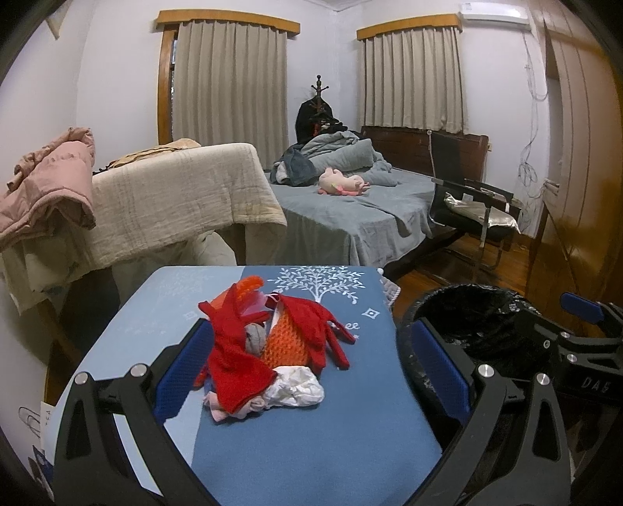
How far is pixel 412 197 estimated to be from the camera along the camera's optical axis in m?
1.44

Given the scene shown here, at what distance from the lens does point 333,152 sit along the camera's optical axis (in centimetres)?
175.2

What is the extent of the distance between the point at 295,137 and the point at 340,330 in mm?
3194

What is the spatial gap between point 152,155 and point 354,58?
3444 mm

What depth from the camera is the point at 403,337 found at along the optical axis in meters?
0.35

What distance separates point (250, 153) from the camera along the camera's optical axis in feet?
2.38

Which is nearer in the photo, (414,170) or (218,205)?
(218,205)

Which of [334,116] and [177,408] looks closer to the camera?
[177,408]

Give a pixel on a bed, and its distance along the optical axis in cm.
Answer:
(351, 221), 102.7 cm

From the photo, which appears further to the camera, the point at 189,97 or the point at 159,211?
the point at 189,97

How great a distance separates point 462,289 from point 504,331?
5.65 inches

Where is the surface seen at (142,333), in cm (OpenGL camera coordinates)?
(-32.4, -14.7, -35.1)

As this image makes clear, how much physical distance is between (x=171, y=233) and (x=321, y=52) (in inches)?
137.64

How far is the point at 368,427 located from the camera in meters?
0.23

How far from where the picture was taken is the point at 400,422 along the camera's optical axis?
23.0 cm

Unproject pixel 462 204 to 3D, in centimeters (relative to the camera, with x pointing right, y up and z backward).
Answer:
(93.5, 32.0, -126.9)

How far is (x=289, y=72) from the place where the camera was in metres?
2.48

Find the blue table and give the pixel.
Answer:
[312, 447]

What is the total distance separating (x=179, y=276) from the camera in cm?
53.6
